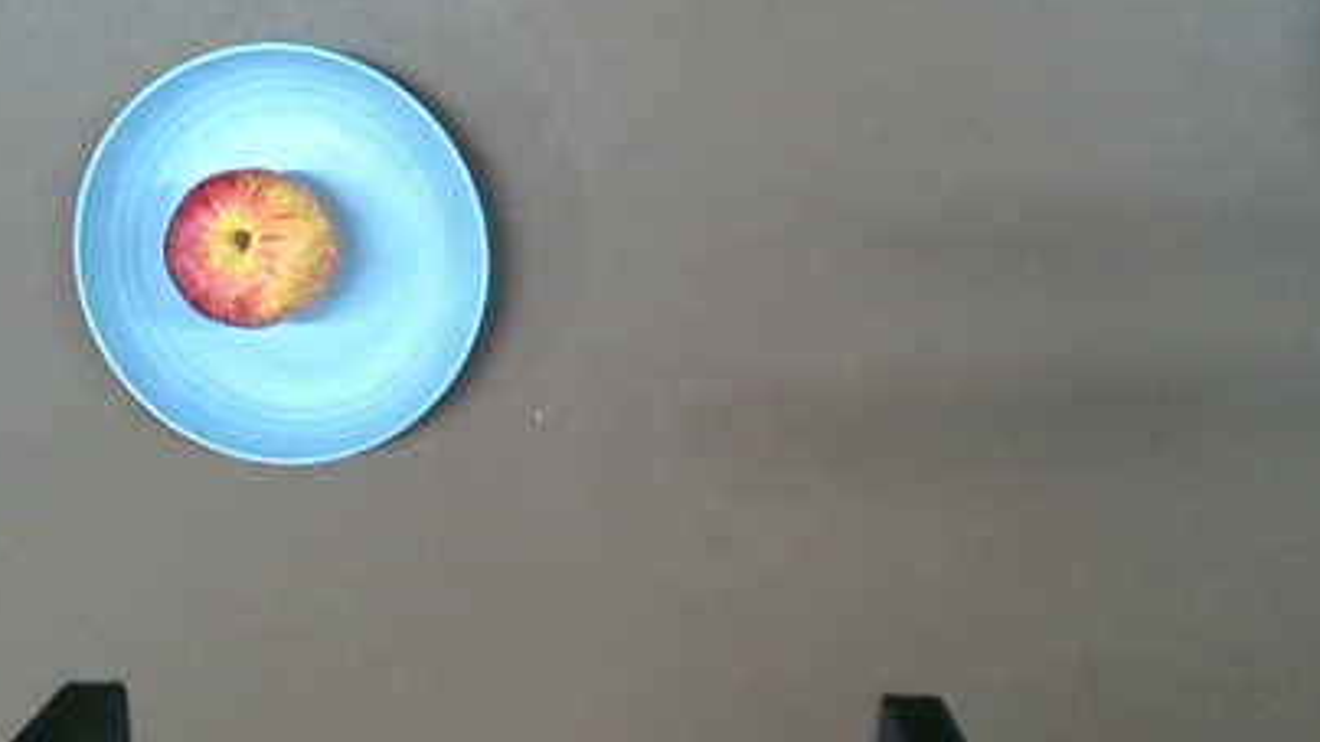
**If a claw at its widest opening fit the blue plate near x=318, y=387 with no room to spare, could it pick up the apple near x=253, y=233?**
yes

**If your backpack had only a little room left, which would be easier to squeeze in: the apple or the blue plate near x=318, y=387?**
the apple

